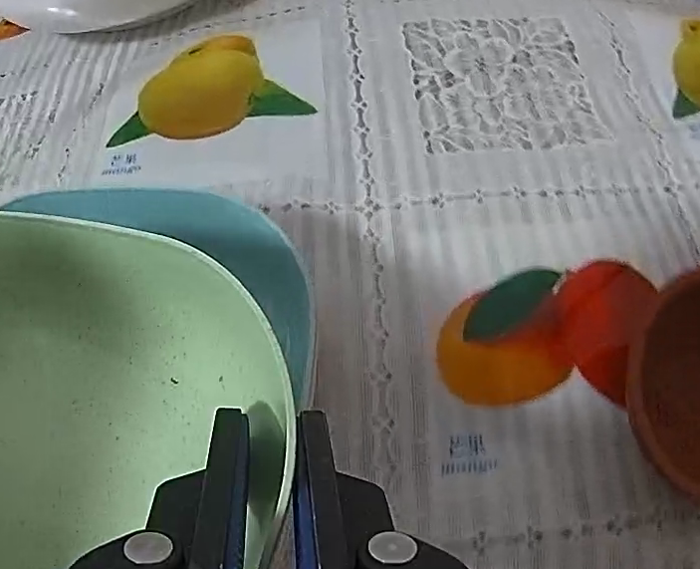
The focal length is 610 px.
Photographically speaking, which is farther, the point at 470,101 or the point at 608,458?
the point at 470,101

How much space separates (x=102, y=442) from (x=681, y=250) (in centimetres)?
19.9

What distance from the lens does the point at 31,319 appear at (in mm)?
154

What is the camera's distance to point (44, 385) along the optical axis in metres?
0.149

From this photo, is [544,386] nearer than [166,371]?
No

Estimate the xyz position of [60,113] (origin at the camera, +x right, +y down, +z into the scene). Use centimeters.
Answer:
(-13.7, -8.3, 26.3)

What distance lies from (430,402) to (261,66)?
0.165 m

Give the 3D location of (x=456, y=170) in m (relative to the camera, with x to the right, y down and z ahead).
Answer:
(0.040, -0.042, 0.225)

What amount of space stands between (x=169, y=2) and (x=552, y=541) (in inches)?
10.80

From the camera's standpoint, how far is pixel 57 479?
0.139 meters

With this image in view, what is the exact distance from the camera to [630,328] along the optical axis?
18.7cm

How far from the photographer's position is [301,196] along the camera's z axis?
0.224m

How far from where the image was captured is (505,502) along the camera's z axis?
0.540 feet

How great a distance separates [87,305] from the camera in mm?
149

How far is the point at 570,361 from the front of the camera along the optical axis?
0.604 feet

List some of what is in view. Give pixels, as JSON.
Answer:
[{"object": "blue plate", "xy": [257, 242]}]

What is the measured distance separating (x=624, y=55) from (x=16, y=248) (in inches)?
10.33

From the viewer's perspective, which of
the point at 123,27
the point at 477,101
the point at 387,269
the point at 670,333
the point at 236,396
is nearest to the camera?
the point at 236,396
